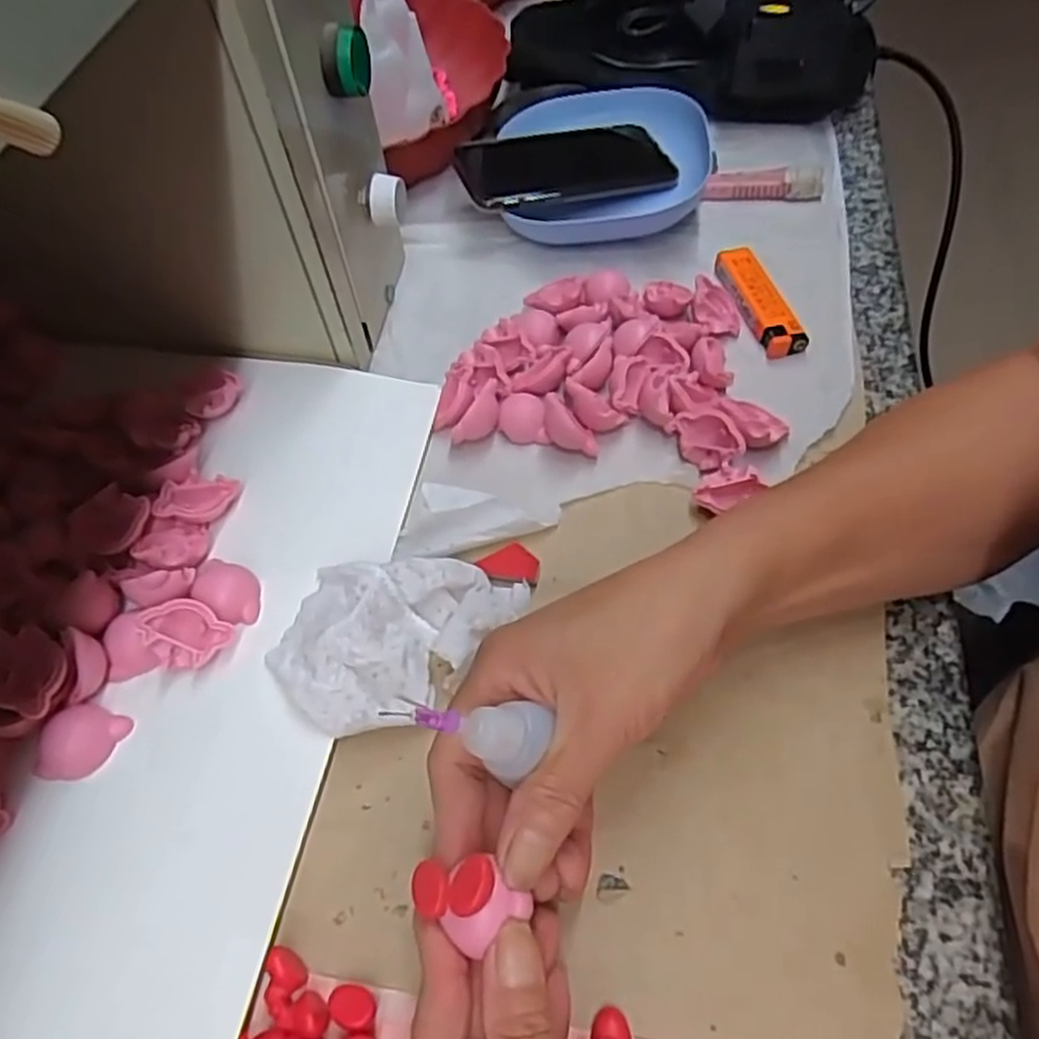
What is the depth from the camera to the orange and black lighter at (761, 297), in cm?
43.6
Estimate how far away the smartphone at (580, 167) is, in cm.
49.1
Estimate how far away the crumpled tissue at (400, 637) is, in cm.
32.8
